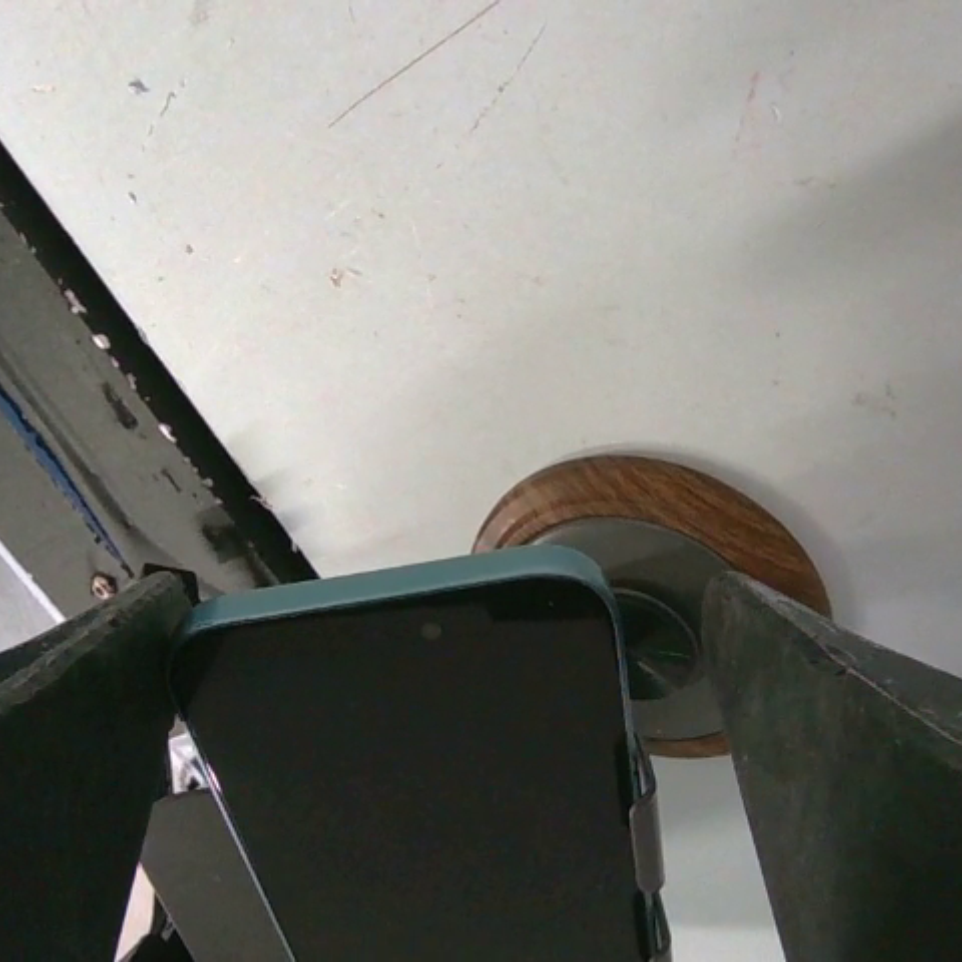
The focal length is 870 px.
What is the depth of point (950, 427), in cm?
17.2
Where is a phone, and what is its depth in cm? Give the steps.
Location: (401, 700)
Edges: (222, 812), (637, 744)
Size in pixels = sqrt((637 - 222)**2 + (812 - 744)**2) = 421 px
Real size ~ 7.6 cm
Distance from the camera = focal length * real size / size in pixels = 870 * 7.6 / 421 = 15.7 cm
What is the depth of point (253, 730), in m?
0.150
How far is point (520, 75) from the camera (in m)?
0.172
